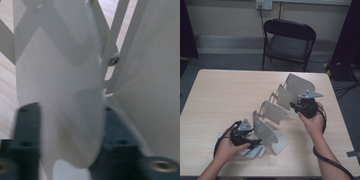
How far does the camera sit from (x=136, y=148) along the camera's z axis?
8.2 centimetres

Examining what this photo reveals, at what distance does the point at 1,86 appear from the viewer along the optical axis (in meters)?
0.234

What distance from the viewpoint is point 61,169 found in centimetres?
19.4

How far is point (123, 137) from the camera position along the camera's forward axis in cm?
8.5
